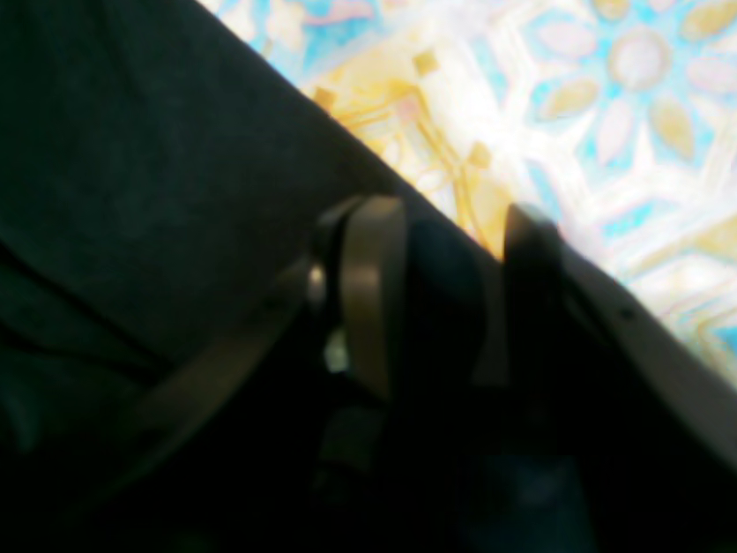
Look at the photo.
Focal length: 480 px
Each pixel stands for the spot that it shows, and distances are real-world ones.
Input: How far are pixel (696, 145) and pixel (38, 249) from each other?
Output: Approx. 17.7 cm
Input: From where this photo was taken, how far away is pixel (38, 249)?
Output: Approx. 14.7 cm
Input: does pixel (696, 145) exceed 20 cm in distance from the camera
Output: No
Input: Does pixel (712, 333) appear deeper in the image than pixel (338, 116)?
Output: No
Input: At what distance from the camera does pixel (669, 92) appear?
Output: Approx. 11.2 cm
Input: Roughly how far is pixel (338, 116) from pixel (669, 92) in the actual scene?
Output: Approx. 8.8 cm
Input: Pixel (312, 141) is how far from the camera?
Output: Approx. 13.2 cm
